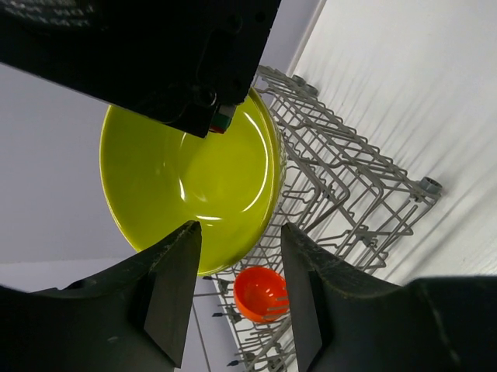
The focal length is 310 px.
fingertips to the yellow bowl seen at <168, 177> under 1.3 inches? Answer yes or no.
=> No
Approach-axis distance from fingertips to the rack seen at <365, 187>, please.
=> 9.0 inches
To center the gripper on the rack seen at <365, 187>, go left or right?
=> Right
